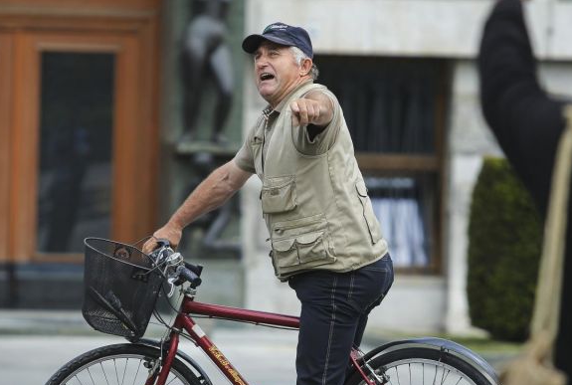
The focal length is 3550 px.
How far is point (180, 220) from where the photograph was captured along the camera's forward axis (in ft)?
42.7

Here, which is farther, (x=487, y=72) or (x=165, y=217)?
(x=165, y=217)

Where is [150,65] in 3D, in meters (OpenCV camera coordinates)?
(-1.23, -1.16, 32.36)

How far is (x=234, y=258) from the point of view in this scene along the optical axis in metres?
31.3

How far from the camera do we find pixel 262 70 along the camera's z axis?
1243 cm

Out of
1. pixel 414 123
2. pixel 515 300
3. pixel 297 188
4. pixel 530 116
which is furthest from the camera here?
pixel 414 123

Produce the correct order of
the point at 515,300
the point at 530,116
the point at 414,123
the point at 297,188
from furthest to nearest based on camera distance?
the point at 414,123 → the point at 515,300 → the point at 297,188 → the point at 530,116

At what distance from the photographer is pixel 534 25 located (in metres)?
32.6

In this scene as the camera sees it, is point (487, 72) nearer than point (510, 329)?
Yes

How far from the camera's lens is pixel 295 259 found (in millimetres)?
12203

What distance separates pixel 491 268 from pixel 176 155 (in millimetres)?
3796

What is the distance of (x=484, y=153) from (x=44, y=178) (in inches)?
159

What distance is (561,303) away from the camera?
6247 millimetres

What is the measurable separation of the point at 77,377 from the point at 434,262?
67.6 feet

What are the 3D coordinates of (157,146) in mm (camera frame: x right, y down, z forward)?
(-1170, -417, 32413)

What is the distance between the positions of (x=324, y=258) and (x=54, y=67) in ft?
65.6

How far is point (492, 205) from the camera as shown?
93.4ft

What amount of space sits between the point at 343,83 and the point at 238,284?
101 inches

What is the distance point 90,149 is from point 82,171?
0.22 metres

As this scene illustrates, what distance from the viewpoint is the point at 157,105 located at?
32417 millimetres

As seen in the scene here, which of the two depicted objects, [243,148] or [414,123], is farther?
[414,123]

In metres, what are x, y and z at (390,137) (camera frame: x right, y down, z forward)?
(0.97, -0.51, 33.12)

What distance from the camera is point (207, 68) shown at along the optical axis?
101 feet
